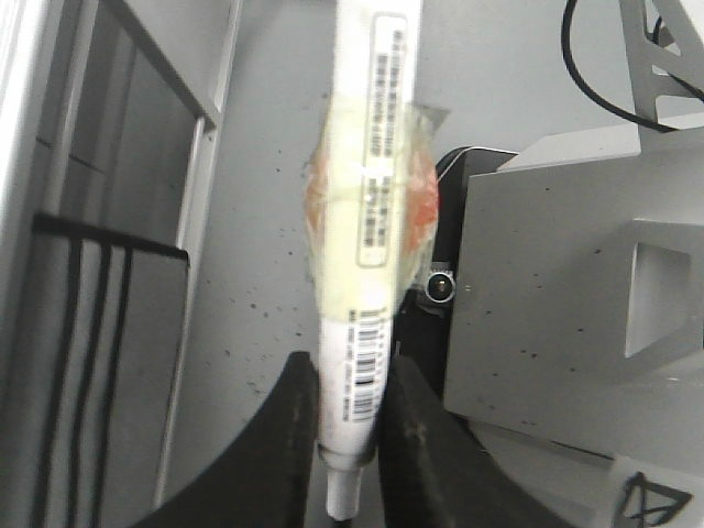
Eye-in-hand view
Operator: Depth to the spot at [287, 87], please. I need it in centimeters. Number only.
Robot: 106.8
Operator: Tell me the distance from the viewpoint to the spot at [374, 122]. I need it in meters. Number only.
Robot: 0.095
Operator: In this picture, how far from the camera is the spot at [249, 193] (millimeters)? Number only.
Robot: 1046
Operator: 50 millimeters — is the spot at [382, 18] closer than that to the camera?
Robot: no
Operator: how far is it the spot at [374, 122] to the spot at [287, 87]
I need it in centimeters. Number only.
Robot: 102.2
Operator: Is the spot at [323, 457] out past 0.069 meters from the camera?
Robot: yes
